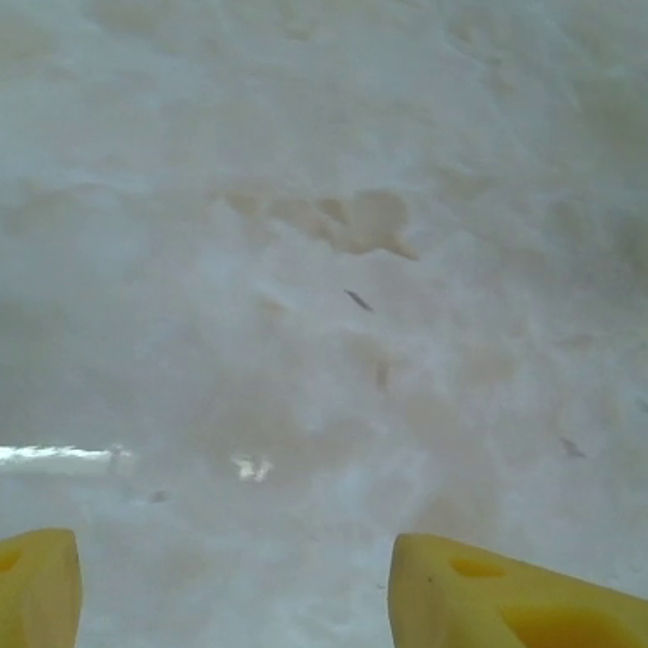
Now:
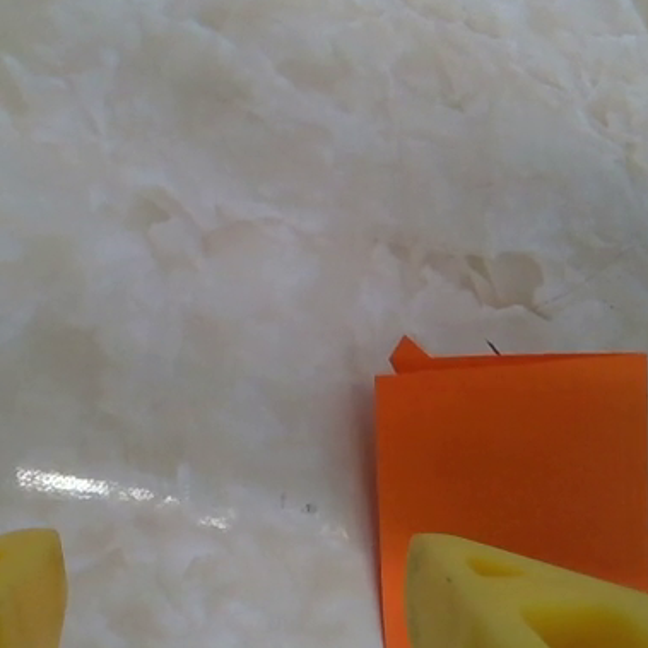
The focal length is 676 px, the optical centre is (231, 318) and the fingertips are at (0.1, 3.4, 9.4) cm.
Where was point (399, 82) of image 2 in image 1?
[230, 15]
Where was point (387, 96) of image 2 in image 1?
[217, 32]
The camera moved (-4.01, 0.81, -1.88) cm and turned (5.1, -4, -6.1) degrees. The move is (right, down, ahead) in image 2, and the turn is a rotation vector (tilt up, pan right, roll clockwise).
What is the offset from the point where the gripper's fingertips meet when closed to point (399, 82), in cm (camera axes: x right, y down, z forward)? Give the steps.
Same point in image 1: (230, 15)
Lens distortion: small
Without the rotation = (230, 15) rotated by (-5.1, 4, 6.1) degrees = (305, 88)
Parallax in x = 305 - 399 = -94 px
Pixels from centre = 305 - 231 = 74 px
Depth = (focal length * move right - pixels from centre * move ahead) / parallax = (676 * (-4.01) - 74 * (-1.88)) / (-94) = (-2710.76 - (-139.12)) / (-94) = -2571.64 / (-94) = 27.4 cm
Right of the camera = (x - centre x) * depth / focal length = (399 - 231) * 27.4 / 676 = 6.8 cm
Down from the camera = (y - centre y) * depth / focal length = (82 - 318) * 27.4 / 676 = -9.6 cm
Offset = (right, down, depth) - fingertips = (6.8, -9.6, 27.4) - (0.1, 3.4, 9.4) = (6.7, -13.0, 18.0) cm
If I closed now, would that point be between the fingertips? no
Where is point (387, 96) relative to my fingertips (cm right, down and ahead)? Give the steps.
Same point in image 1: (217, 32)
Lens distortion: small
Without the rotation = (217, 32) rotated by (-5.1, 4, 6.1) degrees = (290, 102)
Parallax in x = 290 - 387 = -97 px
Pixels from centre = 290 - 231 = 59 px
Depth = (focal length * move right - pixels from centre * move ahead) / parallax = (676 * (-4.01) - 59 * (-1.88)) / (-97) = (-2710.76 - (-110.92)) / (-97) = -2599.84 / (-97) = 26.8 cm
Right of the camera = (x - centre x) * depth / focal length = (387 - 231) * 26.8 / 676 = 6.2 cm
Down from the camera = (y - centre y) * depth / focal length = (96 - 318) * 26.8 / 676 = -8.8 cm
Offset = (right, down, depth) - fingertips = (6.2, -8.8, 26.8) - (0.1, 3.4, 9.4) = (6.1, -12.2, 17.4) cm
If I closed now, would that point be between the fingertips? no
